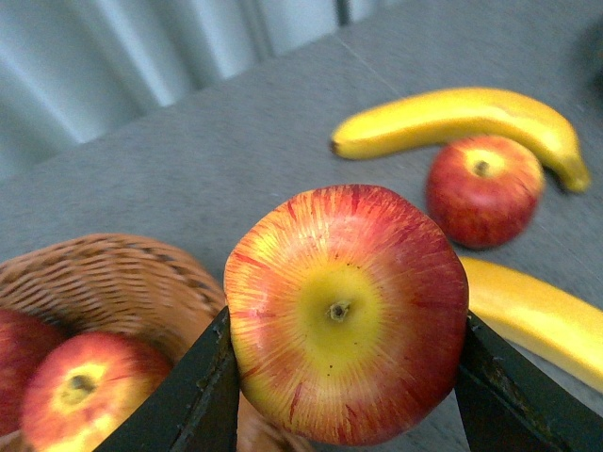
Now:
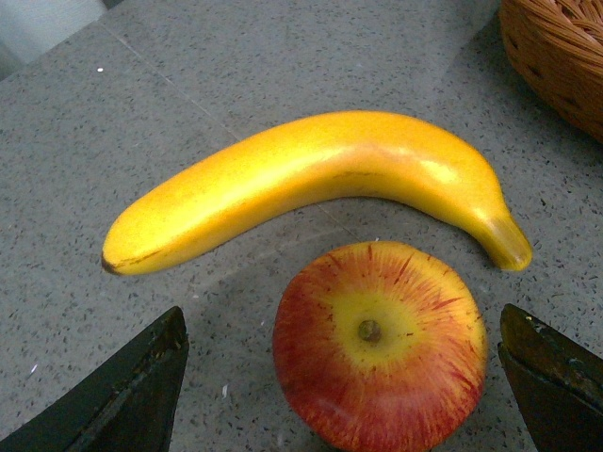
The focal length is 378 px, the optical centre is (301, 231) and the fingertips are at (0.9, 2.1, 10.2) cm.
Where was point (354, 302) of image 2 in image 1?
[477, 154]
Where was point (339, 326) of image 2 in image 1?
[468, 161]
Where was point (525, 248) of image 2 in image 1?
[585, 175]
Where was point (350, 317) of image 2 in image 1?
[474, 159]
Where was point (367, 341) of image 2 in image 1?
[480, 169]
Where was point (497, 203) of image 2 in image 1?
[573, 149]
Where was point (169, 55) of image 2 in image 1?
[374, 56]
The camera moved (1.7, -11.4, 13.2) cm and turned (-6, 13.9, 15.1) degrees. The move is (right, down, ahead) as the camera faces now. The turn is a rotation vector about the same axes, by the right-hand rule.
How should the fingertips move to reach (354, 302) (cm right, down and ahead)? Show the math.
Same point in image 1: (477, 154)
Lens distortion: small
Without the rotation = (477, 154) rotated by (6, -13.9, -15.1) degrees = (350, 89)
Shift in y = 89 − 302 = -213 px
Pixels from centre = 89 − 231 = -142 px
Depth = (focal length × move down − pixels from centre × move ahead) ÷ shift = (378 × (-11.4) − (-142) × 13.2) ÷ (-213) = (-4309.2 − (-1874.4)) ÷ (-213) = -2434.8 ÷ (-213) = 11.4 cm
Right of the camera = (x − centre x) × depth ÷ focal length = (354 − 301) × 11.4 ÷ 378 = 1.6 cm
Down from the camera = (y − centre y) × depth ÷ focal length = (302 − 231) × 11.4 ÷ 378 = 2.1 cm
From the fingertips = (right, down, depth) − fingertips = (1.6, 2.1, 11.4) − (0.9, 2.1, 10.2) = (0.7, 0.0, 1.2) cm
Between the fingers? maybe
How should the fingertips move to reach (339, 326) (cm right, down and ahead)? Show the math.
Same point in image 1: (468, 161)
Lens distortion: small
Without the rotation = (468, 161) rotated by (6, -13.9, -15.1) degrees = (344, 97)
Shift in y = 97 − 326 = -229 px
Pixels from centre = 97 − 231 = -134 px
Depth = (focal length × move down − pixels from centre × move ahead) ÷ shift = (378 × (-11.4) − (-134) × 13.2) ÷ (-229) = (-4309.2 − (-1768.8)) ÷ (-229) = -2540.4 ÷ (-229) = 11.1 cm
Right of the camera = (x − centre x) × depth ÷ focal length = (339 − 301) × 11.1 ÷ 378 = 1.1 cm
Down from the camera = (y − centre y) × depth ÷ focal length = (326 − 231) × 11.1 ÷ 378 = 2.8 cm
From the fingertips = (right, down, depth) − fingertips = (1.1, 2.8, 11.1) − (0.9, 2.1, 10.2) = (0.2, 0.7, 0.9) cm
Between the fingers? maybe
